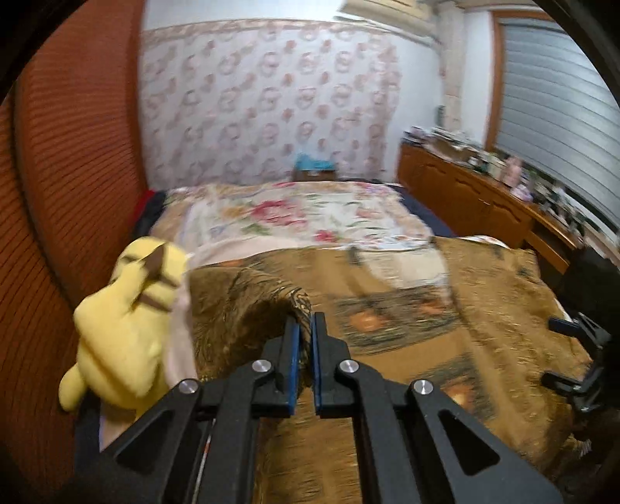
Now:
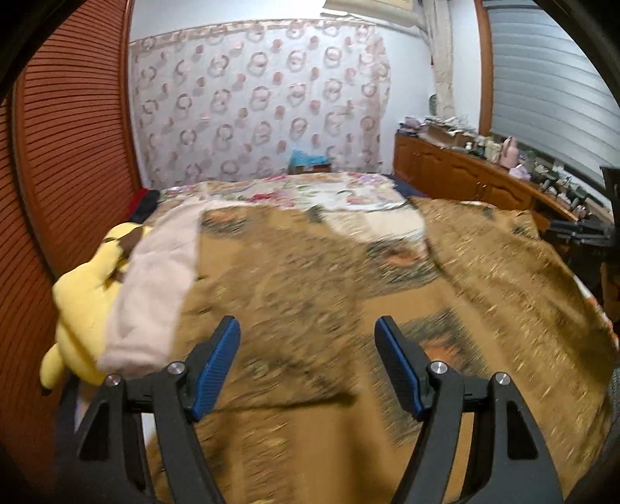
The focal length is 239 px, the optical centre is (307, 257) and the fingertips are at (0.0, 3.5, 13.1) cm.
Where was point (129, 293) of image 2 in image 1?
[181, 333]
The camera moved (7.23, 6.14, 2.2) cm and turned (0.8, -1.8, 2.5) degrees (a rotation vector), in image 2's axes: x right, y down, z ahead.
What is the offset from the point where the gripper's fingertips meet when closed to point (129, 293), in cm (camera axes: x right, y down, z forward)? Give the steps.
In image 1: (181, 333)
Lens distortion: too large to triangulate
Depth ≈ 19.6 cm
Right of the camera ≈ -18.6 cm
Down from the camera ≈ 3.8 cm
Offset = (right, down, depth) − fingertips = (-18.6, 3.8, 19.6) − (0.0, 3.5, 13.1) = (-18.6, 0.3, 6.5) cm
Is that point where the fingertips would close? no
